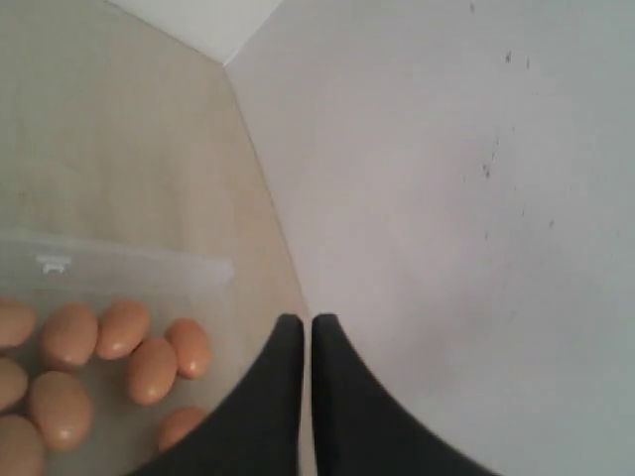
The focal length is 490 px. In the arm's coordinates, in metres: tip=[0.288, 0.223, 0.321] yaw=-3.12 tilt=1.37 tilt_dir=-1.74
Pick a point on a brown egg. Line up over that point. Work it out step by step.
Brown egg: at (61, 406)
Spot straight below the gripper: below the image
Offset right in the image ≈ 0.031 m
Offset up in the image ≈ 0.134 m
Image right, in the arm's axes = (cos(yaw), sin(yaw)) = (cos(-3.12), sin(-3.12)) = (-1.000, -0.022)
Image up, in the arm's axes = (-sin(yaw), cos(yaw)) = (0.022, -1.000)
Move = offset right × image right + offset up × image up = 0.031 × (-1.000, -0.022) + 0.134 × (0.022, -1.000) = (-0.028, -0.135) m
New position = tip + move = (0.288, 0.223) + (-0.028, -0.135) = (0.260, 0.088) m
Length of the move = √((-0.028)² + (-0.135)²) = 0.138 m
Lined up before moving (within 0.02 m)? 0.138 ≥ 0.02, so no
